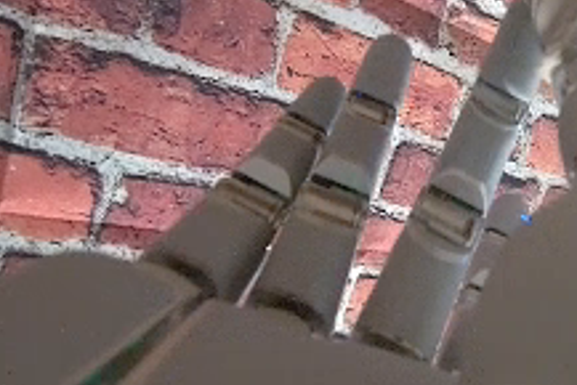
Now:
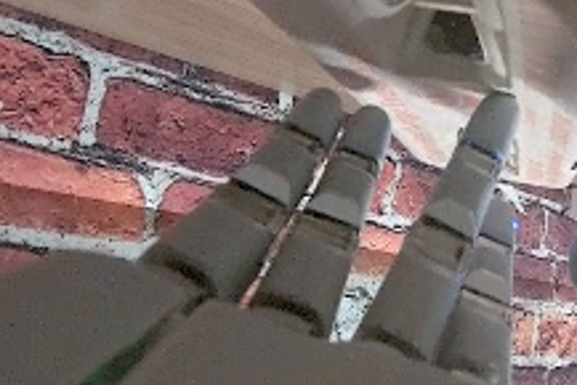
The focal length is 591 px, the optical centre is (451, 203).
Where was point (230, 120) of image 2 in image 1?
out of view
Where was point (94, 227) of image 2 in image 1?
out of view
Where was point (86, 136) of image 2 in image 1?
out of view
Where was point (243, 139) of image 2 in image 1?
out of view
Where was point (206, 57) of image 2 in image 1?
out of view
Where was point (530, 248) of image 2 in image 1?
out of view
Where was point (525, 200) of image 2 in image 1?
out of view
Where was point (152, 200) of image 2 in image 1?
out of view
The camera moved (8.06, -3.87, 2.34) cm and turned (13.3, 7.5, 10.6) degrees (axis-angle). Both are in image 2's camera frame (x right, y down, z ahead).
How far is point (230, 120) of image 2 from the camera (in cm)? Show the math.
Same point in image 1: out of view, so can't triangulate
Depth by eye ≈ 51.1 cm
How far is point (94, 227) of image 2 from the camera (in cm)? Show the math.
Same point in image 1: out of view, so can't triangulate
Depth by eye ≈ 45.0 cm
